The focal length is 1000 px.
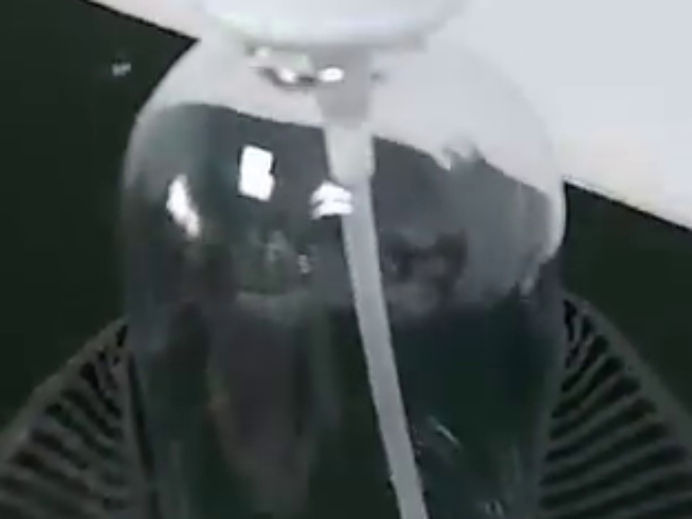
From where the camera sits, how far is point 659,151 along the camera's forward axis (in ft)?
0.96

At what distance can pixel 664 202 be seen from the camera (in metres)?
0.30

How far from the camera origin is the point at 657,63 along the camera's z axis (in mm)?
281

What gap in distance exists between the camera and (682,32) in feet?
0.89

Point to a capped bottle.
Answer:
(260,269)

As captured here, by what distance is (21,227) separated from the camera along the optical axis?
0.27m

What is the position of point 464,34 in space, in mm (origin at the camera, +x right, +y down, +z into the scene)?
(37, -70, 306)

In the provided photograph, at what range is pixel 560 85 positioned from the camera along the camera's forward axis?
29.9 cm

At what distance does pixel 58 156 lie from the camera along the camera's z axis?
0.29 meters

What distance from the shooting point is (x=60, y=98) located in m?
0.31

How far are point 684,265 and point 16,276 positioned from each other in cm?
17.0

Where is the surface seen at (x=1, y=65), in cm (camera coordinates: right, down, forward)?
(-10.9, -6.2, 32.2)
